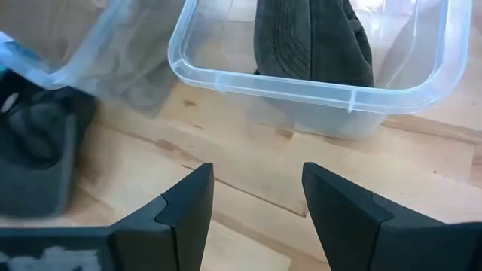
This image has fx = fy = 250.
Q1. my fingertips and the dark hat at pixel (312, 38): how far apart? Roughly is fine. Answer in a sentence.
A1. From the end effector fingertips to the dark hat at pixel (312, 38) it is 154 millimetres.

